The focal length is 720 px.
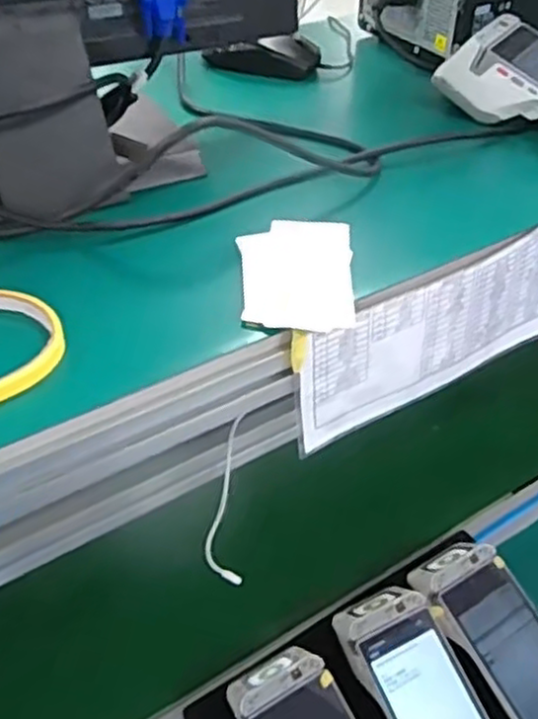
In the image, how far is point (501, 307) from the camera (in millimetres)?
542

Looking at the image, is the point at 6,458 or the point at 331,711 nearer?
the point at 6,458

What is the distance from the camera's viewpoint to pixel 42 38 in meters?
0.488

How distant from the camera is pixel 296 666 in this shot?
642mm

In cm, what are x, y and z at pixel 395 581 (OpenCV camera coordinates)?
(13.3, 23.1, 74.8)

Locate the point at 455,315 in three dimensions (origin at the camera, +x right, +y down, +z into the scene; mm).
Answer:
(134, -32, 506)

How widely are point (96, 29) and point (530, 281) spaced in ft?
1.219

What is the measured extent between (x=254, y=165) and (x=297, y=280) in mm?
145

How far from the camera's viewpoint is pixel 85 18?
1.725 ft

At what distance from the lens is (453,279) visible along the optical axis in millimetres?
482

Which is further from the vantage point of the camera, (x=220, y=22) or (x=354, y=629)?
(x=354, y=629)

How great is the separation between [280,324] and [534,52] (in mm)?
361

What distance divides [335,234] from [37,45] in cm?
22.9

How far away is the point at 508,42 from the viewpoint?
1.915ft

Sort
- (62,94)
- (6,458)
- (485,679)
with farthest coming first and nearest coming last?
(485,679) → (62,94) → (6,458)

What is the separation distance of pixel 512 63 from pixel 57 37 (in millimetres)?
347

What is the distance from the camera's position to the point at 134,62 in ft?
1.801

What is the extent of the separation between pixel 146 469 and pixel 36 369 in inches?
8.39

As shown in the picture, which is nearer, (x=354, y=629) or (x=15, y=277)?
(x=15, y=277)

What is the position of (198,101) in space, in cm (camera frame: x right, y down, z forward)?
(-6.1, -23.2, 65.7)

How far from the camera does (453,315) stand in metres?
0.504

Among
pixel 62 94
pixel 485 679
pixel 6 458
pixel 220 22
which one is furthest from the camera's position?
pixel 485 679

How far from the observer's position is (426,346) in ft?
1.666
